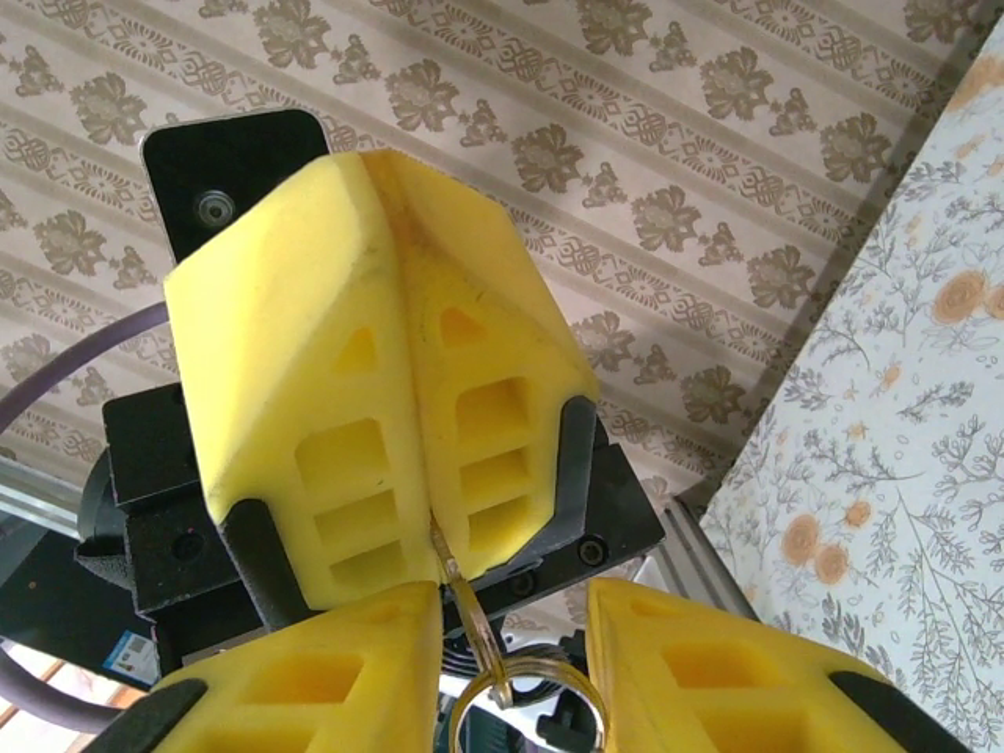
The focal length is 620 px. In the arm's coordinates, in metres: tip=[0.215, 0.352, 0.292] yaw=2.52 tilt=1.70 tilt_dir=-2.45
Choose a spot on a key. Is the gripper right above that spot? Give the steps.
Key: at (446, 562)
Where the gripper would land: (514, 609)
Gap right in the image ≈ 0.006 m, after correcting for the viewing angle (in raw pixels, the point is left of the landing spot)
Gap up in the image ≈ -0.007 m, after correcting for the viewing angle (in raw pixels, the point is above the landing spot)
Image right, in the arm's axes = (cos(yaw), sin(yaw)) = (cos(2.52), sin(2.52)) = (-0.813, 0.582)
Image up, in the arm's axes = (-sin(yaw), cos(yaw)) = (-0.582, -0.813)
Move = gap right · image right + gap up · image up = 0.006 · (-0.813, 0.582) + (-0.007) · (-0.582, -0.813) = (-0.001, 0.009) m
New position = tip + move = (0.215, 0.352) + (-0.001, 0.009) = (0.214, 0.361) m
Distance to move = √((-0.001)² + 0.009²) = 0.009 m
Lined up (within 0.02 m)? 0.009 < 0.02, so yes
